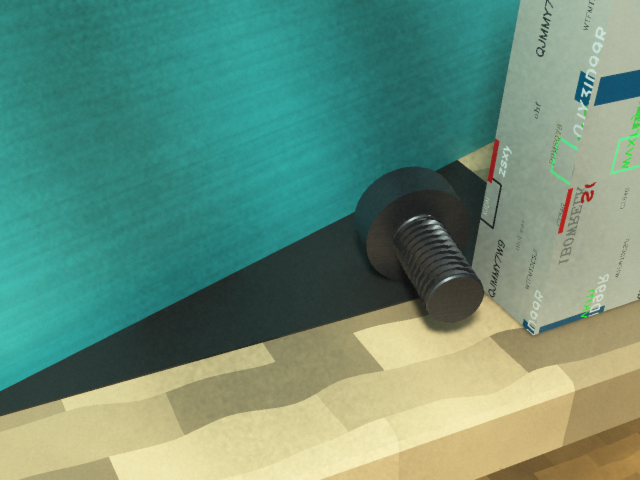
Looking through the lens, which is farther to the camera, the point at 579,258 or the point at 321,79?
the point at 321,79

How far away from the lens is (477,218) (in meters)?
0.374

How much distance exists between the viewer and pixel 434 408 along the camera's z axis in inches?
11.10

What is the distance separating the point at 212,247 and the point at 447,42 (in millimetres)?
129

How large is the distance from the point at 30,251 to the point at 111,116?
44 mm

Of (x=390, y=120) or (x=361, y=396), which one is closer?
(x=361, y=396)

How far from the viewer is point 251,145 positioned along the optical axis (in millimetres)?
310

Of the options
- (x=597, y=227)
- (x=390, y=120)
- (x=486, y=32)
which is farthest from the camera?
(x=486, y=32)

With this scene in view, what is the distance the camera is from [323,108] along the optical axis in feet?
1.082

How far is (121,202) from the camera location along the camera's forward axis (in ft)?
0.915

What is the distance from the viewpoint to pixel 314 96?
323 mm

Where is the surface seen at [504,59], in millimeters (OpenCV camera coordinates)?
(80, -79, 407)

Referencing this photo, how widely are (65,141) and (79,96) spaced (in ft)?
0.043

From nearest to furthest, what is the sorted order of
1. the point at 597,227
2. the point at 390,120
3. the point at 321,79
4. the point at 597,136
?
the point at 597,136
the point at 597,227
the point at 321,79
the point at 390,120

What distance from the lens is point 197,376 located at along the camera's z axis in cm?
28.7

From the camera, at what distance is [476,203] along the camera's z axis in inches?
15.10

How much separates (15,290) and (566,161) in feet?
0.540

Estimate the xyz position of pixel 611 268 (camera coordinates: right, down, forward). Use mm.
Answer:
(98, 10, 314)

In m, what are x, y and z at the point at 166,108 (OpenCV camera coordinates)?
(-0.045, -0.039, 0.276)

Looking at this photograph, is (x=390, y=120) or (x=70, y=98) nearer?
(x=70, y=98)

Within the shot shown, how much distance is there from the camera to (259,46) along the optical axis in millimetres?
293

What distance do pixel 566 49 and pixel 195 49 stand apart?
10.7cm
